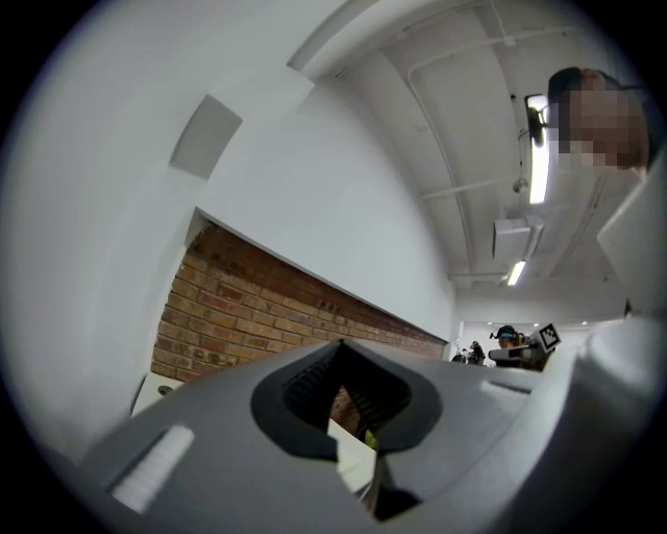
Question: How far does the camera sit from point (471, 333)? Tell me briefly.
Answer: 3.60 m from the camera.

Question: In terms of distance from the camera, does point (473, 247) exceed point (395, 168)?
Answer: Yes.

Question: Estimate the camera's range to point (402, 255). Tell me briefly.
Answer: Roughly 1.34 m from the viewpoint.

